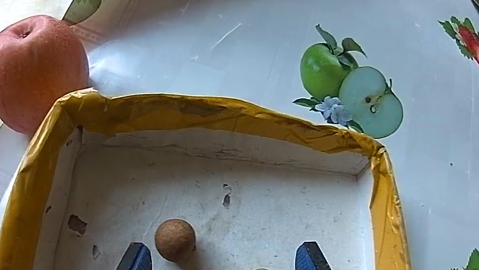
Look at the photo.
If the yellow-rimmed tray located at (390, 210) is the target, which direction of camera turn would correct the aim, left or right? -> right
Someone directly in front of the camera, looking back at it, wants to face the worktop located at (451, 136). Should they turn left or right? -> left
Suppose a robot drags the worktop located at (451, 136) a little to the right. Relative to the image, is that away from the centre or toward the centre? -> away from the centre
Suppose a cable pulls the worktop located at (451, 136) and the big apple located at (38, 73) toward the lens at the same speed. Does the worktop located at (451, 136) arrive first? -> no
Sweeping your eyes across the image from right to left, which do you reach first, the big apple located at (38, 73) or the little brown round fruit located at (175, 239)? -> the little brown round fruit
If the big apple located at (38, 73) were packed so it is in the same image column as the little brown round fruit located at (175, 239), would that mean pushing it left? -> no
